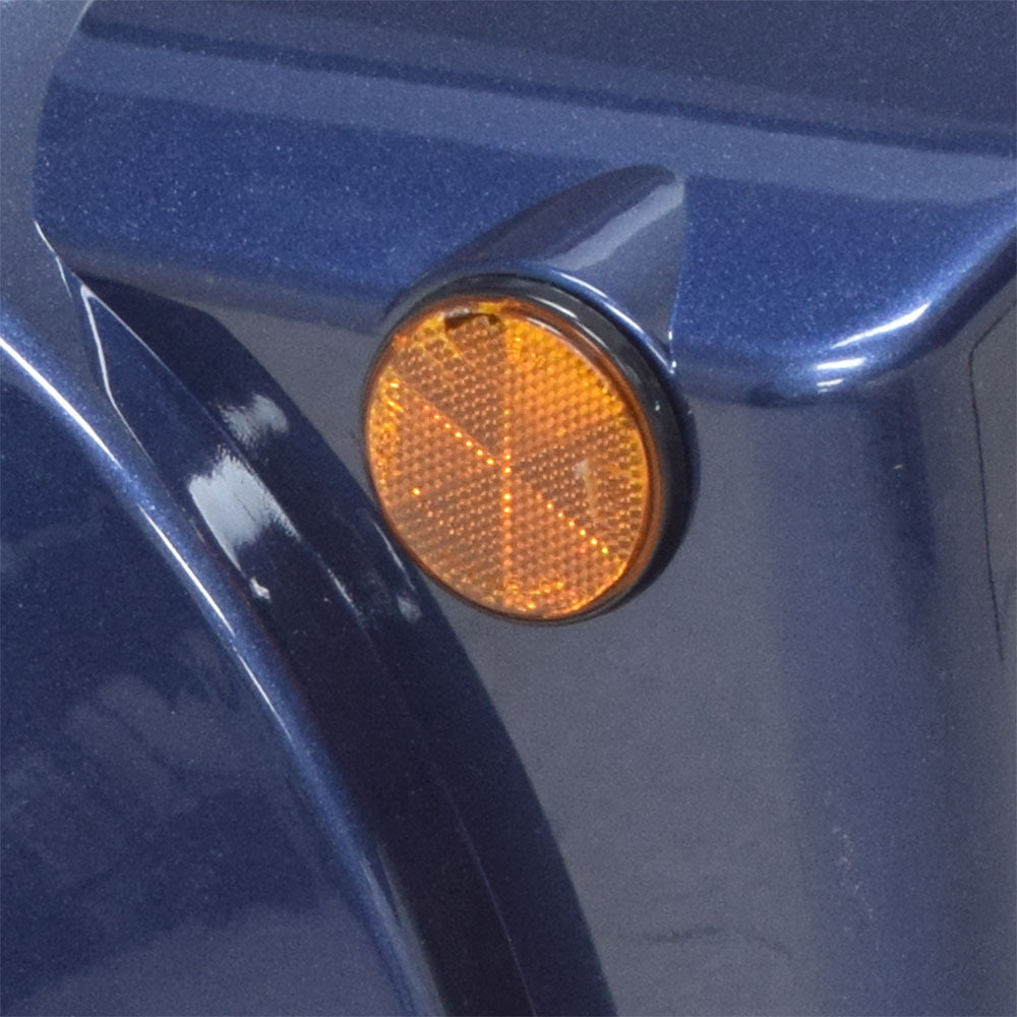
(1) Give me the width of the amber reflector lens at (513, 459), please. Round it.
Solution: Approx. 6 cm.
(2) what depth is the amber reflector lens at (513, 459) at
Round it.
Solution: Approx. 43 cm.
